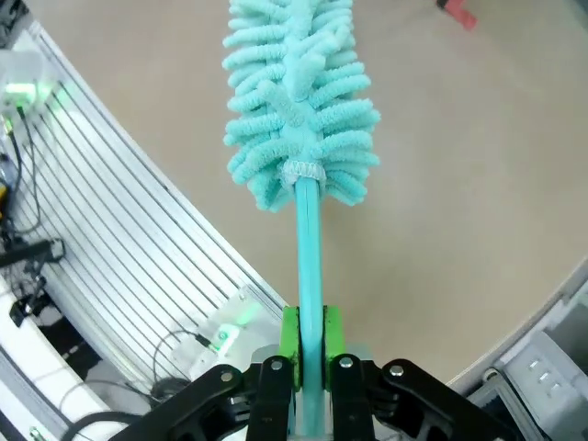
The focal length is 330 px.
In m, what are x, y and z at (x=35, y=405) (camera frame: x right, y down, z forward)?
(-0.719, 0.508, 0.674)

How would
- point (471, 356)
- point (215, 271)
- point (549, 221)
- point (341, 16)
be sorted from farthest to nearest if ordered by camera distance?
point (215, 271) > point (471, 356) > point (549, 221) > point (341, 16)

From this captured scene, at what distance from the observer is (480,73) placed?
0.983 ft

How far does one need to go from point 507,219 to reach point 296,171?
319 millimetres

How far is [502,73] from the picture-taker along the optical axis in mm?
292

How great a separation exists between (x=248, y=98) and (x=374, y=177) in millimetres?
247

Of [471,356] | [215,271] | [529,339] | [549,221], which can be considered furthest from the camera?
[529,339]

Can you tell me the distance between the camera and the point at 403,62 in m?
0.320

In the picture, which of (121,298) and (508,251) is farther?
(121,298)

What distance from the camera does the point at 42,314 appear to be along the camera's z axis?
0.636 meters

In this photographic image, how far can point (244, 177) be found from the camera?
140mm

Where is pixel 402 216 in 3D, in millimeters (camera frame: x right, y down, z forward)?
(132, -15, 357)

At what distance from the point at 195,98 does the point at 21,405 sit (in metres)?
1.066

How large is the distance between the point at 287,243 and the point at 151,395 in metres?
0.561

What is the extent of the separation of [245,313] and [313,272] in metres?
0.482

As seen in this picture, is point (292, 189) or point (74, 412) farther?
point (74, 412)

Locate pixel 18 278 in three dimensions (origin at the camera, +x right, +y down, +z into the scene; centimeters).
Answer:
(-62.3, 11.5, 60.6)

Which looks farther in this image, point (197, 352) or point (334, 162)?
point (197, 352)

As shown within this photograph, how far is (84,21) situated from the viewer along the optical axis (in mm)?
402

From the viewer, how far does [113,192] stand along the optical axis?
59.3cm

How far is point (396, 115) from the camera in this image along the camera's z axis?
0.336 metres

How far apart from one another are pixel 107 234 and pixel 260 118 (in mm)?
593

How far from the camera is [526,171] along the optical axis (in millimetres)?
309
